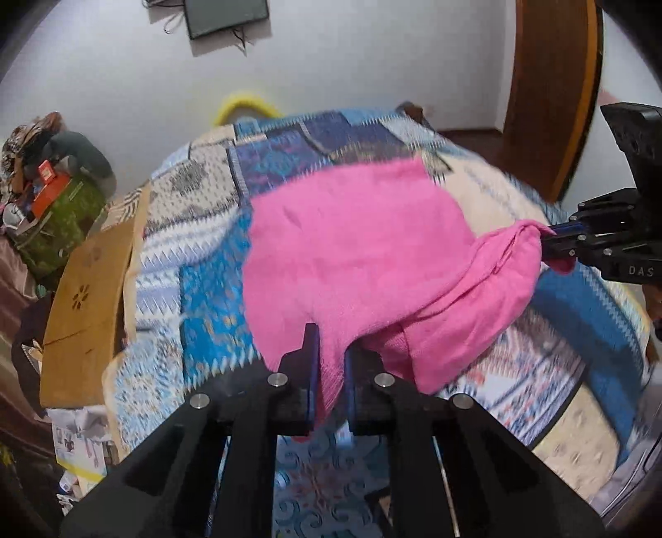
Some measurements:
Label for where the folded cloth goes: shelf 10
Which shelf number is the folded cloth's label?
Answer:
The label says shelf 10.
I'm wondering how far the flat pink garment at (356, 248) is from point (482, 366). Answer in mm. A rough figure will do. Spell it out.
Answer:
One hundred fifty-seven millimetres
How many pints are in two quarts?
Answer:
There are four pints in two quarts.
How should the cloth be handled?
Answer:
Grip an edge gently, lift slowly
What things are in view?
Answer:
Cloth, patterned cover, grippers, cardboard, wall, door frame
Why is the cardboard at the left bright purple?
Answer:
The cardboard isn't purple; it's brown.
